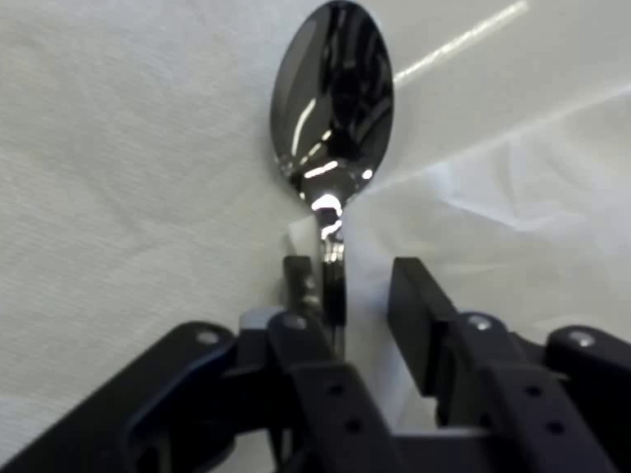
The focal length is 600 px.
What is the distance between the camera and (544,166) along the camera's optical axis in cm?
19.6

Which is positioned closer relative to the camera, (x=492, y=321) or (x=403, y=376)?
(x=492, y=321)

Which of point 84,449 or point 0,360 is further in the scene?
point 0,360

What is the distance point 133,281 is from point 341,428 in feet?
0.321

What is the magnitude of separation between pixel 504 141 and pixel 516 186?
0.047ft

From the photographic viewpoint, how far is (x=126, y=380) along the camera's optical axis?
0.339ft

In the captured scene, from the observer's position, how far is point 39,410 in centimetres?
16.2

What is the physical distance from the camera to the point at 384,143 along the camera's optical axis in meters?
0.173

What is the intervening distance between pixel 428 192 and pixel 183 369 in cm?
10.6

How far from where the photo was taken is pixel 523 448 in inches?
3.45

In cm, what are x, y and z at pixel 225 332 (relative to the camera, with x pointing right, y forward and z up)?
(-1.9, 12.1, -2.0)

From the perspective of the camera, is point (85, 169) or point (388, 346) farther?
point (388, 346)

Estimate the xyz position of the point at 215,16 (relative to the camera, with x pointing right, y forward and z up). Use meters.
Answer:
(-0.029, 0.172, 0.064)

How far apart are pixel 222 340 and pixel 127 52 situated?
0.095 meters

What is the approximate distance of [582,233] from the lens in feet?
0.649

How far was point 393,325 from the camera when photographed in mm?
178

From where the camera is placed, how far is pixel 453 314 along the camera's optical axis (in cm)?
13.8

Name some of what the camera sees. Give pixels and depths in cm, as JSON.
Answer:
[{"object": "paper towel", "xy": [59, 194], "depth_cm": 16.3}]
